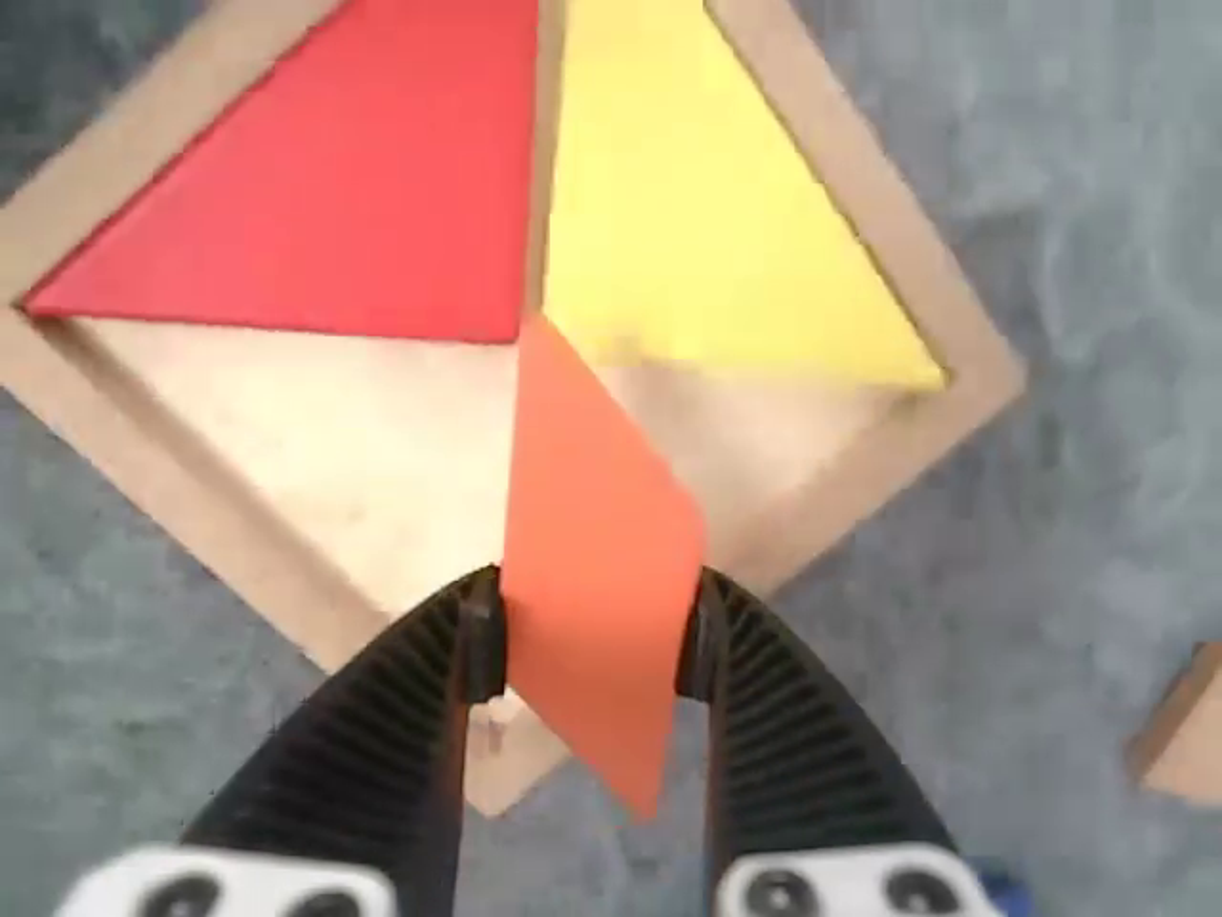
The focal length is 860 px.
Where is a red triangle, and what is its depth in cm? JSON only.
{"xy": [323, 209], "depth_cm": 12.7}
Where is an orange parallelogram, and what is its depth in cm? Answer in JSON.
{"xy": [594, 593], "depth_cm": 12.1}
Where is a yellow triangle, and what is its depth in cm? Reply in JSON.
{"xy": [707, 228], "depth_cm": 13.6}
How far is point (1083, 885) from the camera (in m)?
0.20
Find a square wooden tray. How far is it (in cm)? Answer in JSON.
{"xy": [949, 411], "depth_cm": 15.1}
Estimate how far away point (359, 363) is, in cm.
14.0
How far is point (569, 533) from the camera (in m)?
0.12
